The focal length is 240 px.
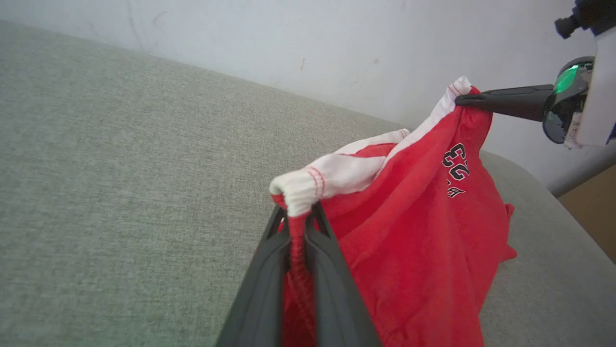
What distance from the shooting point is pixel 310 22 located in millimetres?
363

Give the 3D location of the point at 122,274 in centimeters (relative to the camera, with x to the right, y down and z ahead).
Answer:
(-8.3, 4.1, 10.4)

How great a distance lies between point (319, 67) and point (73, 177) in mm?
387

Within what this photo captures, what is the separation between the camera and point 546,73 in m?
0.464

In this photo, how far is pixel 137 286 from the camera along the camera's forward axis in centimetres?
10.3

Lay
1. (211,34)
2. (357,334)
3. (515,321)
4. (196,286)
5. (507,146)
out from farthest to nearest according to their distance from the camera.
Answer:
1. (507,146)
2. (211,34)
3. (515,321)
4. (196,286)
5. (357,334)

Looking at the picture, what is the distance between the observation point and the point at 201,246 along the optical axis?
0.125m

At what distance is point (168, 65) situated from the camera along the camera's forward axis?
238 mm

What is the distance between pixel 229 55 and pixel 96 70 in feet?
0.760

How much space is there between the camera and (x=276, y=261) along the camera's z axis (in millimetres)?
71

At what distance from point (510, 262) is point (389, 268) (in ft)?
0.524

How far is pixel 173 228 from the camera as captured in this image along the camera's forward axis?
126 mm

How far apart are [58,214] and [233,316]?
0.118m

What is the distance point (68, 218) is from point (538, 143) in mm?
929

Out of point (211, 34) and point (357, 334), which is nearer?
point (357, 334)

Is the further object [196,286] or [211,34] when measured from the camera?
[211,34]

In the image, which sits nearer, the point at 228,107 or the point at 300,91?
the point at 228,107

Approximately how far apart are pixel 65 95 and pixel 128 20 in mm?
264

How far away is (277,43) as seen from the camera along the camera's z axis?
1.252ft

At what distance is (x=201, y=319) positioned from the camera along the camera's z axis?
0.344ft

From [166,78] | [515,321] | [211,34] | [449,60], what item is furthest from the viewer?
[449,60]

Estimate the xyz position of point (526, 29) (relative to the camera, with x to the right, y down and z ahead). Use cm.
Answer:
(39.2, -27.7, 39.5)

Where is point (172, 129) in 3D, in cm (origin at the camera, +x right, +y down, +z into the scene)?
(-10.0, -4.1, 17.5)
